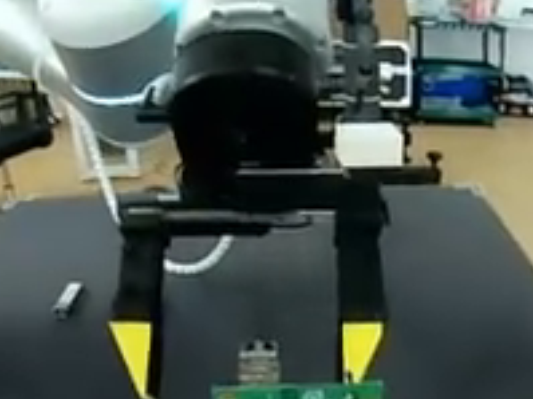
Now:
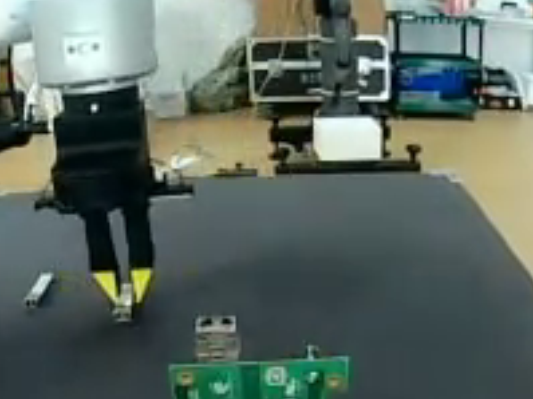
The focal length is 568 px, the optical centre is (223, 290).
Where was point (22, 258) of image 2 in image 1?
[51, 268]
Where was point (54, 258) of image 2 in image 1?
[83, 267]
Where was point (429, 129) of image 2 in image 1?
[450, 136]
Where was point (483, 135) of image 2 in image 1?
[503, 142]
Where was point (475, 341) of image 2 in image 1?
[497, 357]
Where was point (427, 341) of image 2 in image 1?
[450, 357]
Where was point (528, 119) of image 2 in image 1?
out of view
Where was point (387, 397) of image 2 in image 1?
out of view
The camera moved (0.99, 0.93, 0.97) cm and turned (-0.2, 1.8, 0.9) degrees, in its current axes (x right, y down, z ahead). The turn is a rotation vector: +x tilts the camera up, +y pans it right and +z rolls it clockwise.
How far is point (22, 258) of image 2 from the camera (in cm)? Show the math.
Match in image 1: (51, 268)
Lens distortion: too large to triangulate
Estimated depth ≈ 61.4 cm
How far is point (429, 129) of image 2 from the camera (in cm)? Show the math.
Match in image 1: (450, 136)
Lens distortion: too large to triangulate
Estimated depth ≈ 336.6 cm
